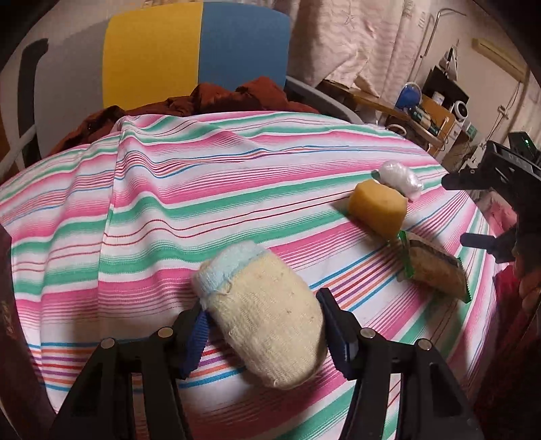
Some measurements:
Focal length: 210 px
Q1. If you measured from the camera, would the spot at (322,343) or the spot at (179,366) be closer? Answer in a sentence.
A1. The spot at (179,366) sits closer.

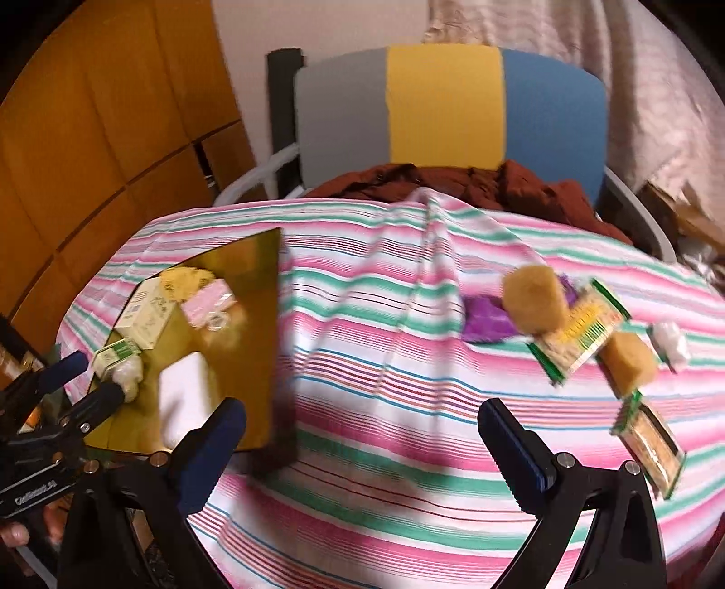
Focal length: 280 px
Q2. If you measured from the camera, would the spot at (255,526) or the spot at (206,137) be closer? Answer in a sentence.
A2. The spot at (255,526) sits closer.

